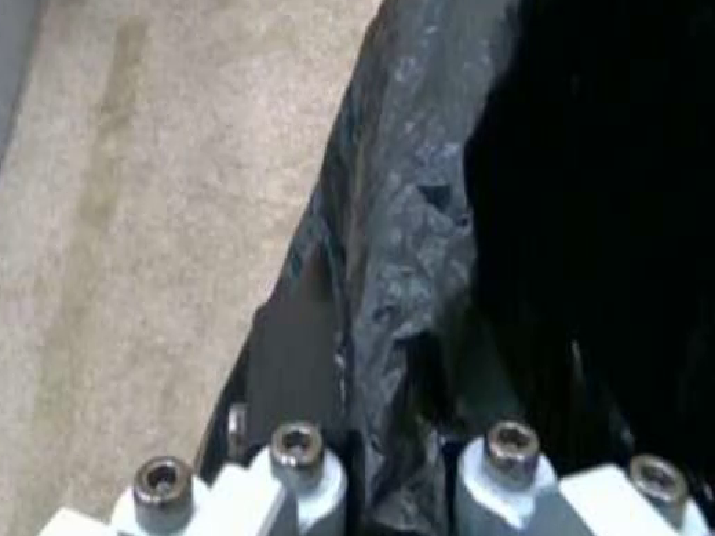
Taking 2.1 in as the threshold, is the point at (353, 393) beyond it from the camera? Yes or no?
Yes
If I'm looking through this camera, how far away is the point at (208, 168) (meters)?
Approximately 0.700 m
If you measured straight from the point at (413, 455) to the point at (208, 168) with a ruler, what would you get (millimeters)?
Approximately 637 mm
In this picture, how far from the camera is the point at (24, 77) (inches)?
Approximately 32.9 in
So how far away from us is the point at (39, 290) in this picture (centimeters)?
Approximately 63.8 cm
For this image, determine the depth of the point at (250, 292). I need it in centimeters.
Approximately 59.9 cm
